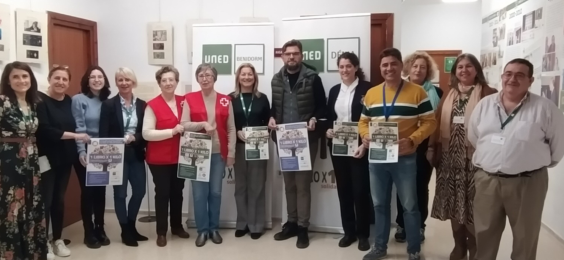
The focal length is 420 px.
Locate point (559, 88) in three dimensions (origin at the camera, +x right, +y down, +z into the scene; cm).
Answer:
(248, -37, 379)

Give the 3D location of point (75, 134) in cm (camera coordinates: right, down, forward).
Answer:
(-164, 3, 338)

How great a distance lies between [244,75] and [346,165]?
1168mm

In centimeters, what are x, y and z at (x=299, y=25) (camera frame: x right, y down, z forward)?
(17, -98, 401)

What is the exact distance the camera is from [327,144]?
3.83m

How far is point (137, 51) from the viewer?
464 centimetres

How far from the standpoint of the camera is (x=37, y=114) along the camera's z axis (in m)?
3.15

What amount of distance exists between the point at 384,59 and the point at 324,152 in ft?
3.85

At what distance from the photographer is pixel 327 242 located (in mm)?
3787

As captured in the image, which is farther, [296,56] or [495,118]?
[296,56]

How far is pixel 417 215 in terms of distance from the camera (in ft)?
10.1

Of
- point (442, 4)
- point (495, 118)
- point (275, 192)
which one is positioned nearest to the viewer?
point (495, 118)

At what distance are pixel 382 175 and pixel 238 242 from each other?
4.90 ft

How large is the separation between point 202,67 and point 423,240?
8.19 feet

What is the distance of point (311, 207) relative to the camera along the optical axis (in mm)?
4061

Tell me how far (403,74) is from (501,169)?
52.3 inches

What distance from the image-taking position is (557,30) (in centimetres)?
381

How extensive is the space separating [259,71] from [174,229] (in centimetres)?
170

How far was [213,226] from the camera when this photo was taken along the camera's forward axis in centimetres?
384

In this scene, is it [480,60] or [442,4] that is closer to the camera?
[480,60]

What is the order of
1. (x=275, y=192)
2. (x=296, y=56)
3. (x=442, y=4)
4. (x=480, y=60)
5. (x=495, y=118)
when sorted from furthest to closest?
(x=442, y=4) → (x=480, y=60) → (x=275, y=192) → (x=296, y=56) → (x=495, y=118)

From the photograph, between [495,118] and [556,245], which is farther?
[556,245]

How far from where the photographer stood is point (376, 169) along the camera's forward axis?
10.2 ft
